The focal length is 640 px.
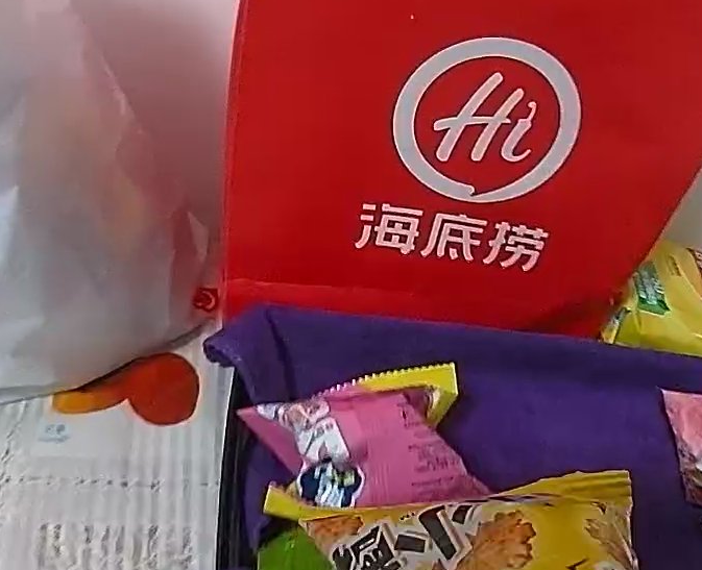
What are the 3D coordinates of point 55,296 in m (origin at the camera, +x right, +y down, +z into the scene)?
(-0.134, -0.001, 0.269)

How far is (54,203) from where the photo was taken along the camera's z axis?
0.244 m

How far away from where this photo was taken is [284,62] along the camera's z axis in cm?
25.5

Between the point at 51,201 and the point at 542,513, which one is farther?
the point at 51,201

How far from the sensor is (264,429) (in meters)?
0.273

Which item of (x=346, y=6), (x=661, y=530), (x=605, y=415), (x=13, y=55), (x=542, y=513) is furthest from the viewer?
(x=605, y=415)

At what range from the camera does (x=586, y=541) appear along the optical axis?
84mm

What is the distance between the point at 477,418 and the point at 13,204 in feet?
0.834

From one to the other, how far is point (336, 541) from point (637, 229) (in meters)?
0.268

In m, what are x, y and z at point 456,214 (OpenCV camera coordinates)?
(0.050, -0.035, 0.308)

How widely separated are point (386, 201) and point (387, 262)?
3.6 cm

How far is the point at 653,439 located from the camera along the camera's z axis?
0.341m

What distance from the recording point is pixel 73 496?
27.3cm

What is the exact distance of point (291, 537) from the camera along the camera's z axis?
225 millimetres

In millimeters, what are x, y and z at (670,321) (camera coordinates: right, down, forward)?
(205, 18, 380)

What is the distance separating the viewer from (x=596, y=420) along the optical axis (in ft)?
1.138

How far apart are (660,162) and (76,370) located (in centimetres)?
30.9

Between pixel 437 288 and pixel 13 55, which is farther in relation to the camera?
pixel 437 288

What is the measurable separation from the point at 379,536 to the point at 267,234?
0.227m

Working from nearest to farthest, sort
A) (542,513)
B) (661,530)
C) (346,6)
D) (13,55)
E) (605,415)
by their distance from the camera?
(542,513)
(13,55)
(346,6)
(661,530)
(605,415)

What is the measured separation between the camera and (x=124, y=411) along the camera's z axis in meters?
0.315

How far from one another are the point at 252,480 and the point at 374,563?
0.184 metres

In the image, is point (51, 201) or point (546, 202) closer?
point (51, 201)
